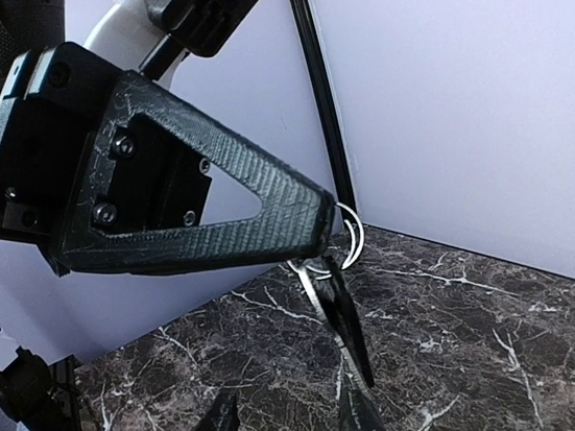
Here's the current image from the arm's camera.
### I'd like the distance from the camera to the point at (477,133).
about 54.5 centimetres

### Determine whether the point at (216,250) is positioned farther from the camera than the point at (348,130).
no

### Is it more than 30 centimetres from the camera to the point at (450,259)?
yes

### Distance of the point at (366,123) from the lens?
about 76.0 centimetres

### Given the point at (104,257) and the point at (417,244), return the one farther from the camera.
the point at (417,244)

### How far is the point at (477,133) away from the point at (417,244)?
about 25.3 centimetres

